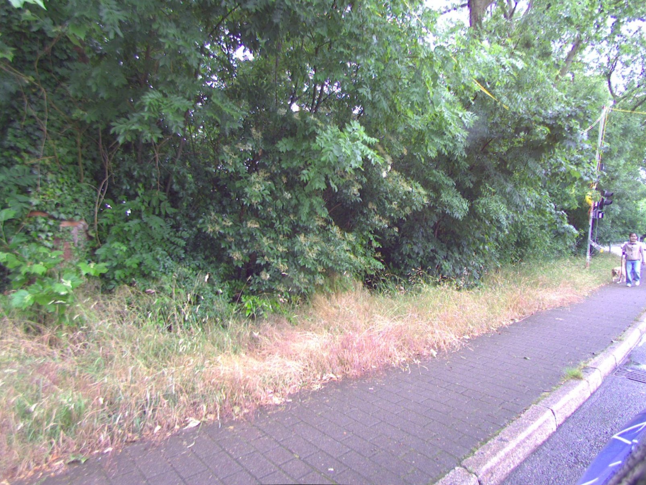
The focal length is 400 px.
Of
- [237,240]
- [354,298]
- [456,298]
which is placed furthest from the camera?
[354,298]

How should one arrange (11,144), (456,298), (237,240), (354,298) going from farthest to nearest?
(354,298), (456,298), (237,240), (11,144)

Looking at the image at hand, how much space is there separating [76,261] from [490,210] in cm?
608

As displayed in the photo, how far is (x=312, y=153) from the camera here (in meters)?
4.09

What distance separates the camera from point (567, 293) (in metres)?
9.46

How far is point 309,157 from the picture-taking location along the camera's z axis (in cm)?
424

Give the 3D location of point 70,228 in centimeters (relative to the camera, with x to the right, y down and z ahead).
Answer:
(-252, -13, 388)

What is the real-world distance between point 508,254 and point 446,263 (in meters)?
4.42

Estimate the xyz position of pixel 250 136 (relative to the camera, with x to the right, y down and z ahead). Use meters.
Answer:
(-0.81, -1.14, 4.44)

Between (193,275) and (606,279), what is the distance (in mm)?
12950

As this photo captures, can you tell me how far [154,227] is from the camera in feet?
14.8

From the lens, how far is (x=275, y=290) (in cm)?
516

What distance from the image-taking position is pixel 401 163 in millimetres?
7787

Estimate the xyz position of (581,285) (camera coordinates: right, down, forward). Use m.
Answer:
(6.59, 1.05, 10.59)

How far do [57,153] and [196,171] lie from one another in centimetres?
140

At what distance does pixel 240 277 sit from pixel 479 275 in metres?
6.89

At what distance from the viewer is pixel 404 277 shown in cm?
843

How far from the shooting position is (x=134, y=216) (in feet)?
14.1

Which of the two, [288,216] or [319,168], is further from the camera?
[288,216]

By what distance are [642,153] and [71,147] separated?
32071mm

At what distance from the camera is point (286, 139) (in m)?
4.38

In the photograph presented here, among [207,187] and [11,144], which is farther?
[207,187]

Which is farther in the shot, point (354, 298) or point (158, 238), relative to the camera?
point (354, 298)
